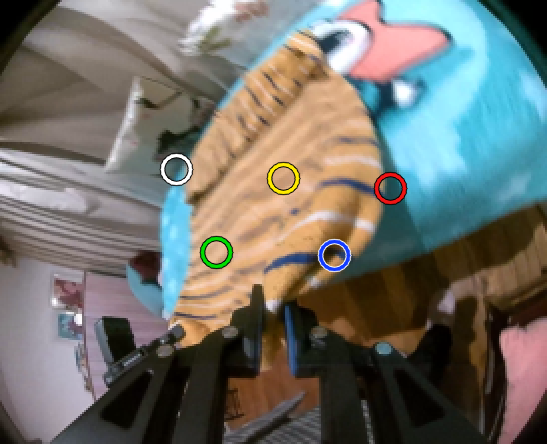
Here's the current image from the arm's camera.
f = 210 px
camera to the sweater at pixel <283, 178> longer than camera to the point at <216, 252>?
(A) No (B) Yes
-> A
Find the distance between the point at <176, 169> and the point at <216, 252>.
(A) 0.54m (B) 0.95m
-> A
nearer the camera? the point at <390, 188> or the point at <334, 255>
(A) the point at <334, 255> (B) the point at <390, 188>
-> A
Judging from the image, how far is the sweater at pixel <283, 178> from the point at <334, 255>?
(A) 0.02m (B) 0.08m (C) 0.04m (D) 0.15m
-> D
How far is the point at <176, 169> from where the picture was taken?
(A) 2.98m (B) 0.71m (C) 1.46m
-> B
